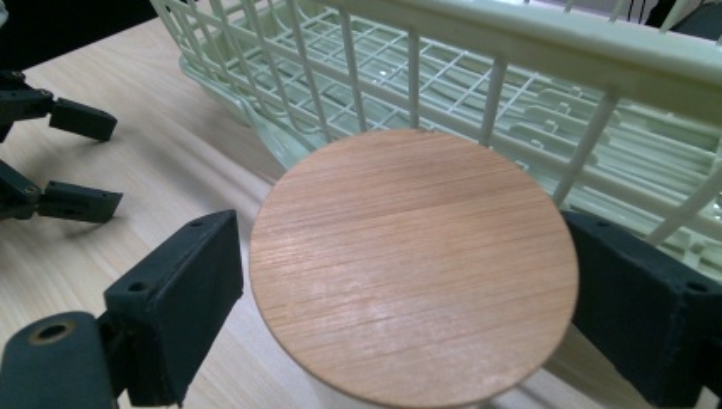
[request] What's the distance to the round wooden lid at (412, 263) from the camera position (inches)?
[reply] 2.9 in
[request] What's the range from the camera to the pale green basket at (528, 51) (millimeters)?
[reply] 93 mm
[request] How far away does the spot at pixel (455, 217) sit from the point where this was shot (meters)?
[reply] 0.082 m
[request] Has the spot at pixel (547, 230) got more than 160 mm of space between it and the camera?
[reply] no
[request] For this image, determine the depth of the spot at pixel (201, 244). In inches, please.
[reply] 3.0 in
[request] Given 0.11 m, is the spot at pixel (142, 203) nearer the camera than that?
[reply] no
